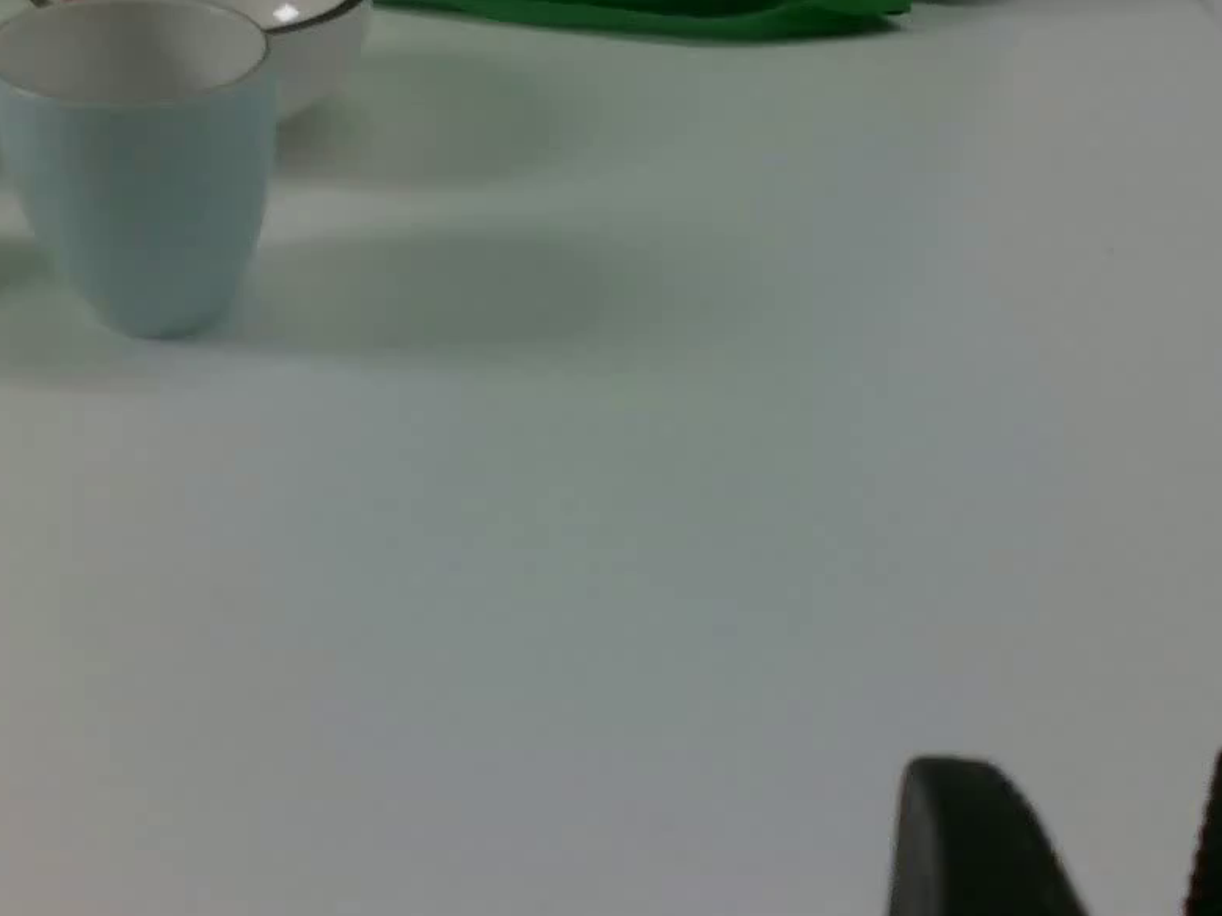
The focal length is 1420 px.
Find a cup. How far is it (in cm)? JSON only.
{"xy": [126, 79], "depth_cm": 40.2}
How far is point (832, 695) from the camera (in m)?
0.313
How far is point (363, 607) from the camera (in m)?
0.324
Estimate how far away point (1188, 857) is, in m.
0.283
